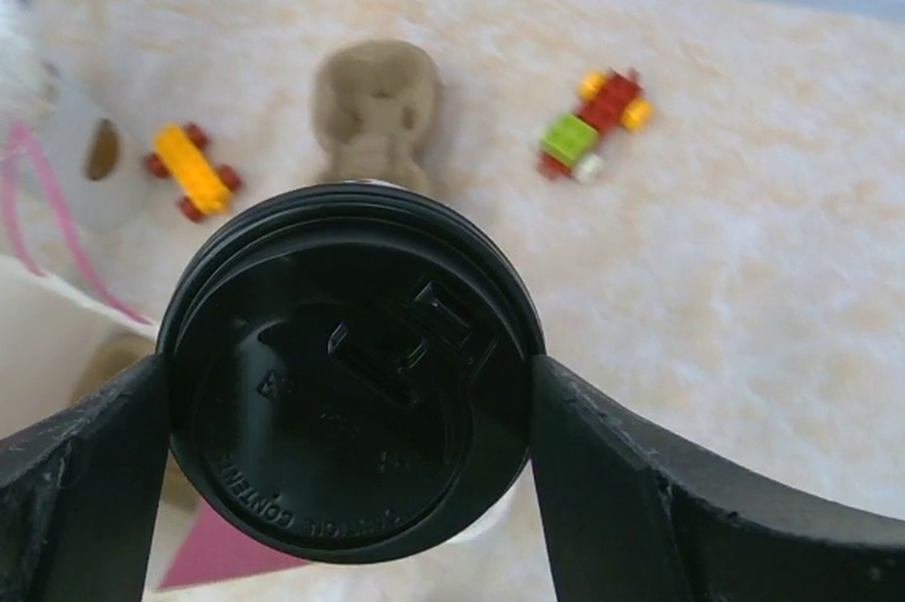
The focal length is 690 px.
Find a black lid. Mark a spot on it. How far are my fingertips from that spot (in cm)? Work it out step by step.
Where the fingertips would meet: at (353, 367), depth ≈ 14.9 cm
Black lid: at (354, 338), depth ≈ 13.6 cm
Ahead = object depth - fingertip depth = 13.6 - 14.9 = -1.3 cm
Right of the fingertips ≈ 0.1 cm
Down from the fingertips ≈ -0.7 cm
Distance = √(ahead² + right² + down²) = √((-1.3)² + 0.1² + (-0.7)²) = 1.5 cm
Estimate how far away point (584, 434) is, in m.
0.107
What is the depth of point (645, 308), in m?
0.551
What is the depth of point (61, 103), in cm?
55.4
